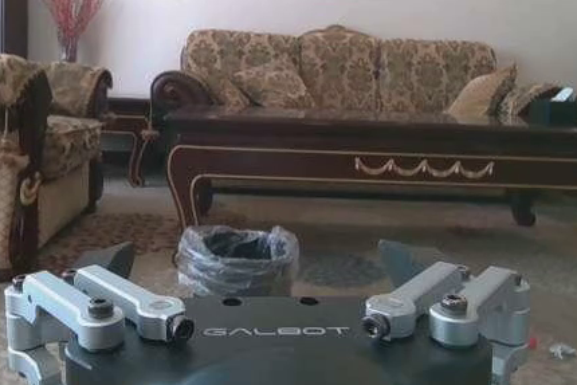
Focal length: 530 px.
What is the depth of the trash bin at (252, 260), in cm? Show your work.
Actual size ≈ 25.0 cm
Endpoints: (177, 260), (297, 260)
Size in pixels = 297 − 177 = 120 px
Distance from the camera = focal length × actual size ÷ size in pixels = 530 × 25.0 ÷ 120 = 110.4 cm
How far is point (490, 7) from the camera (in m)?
3.701
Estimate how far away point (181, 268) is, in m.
1.111
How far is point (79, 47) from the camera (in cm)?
374.2
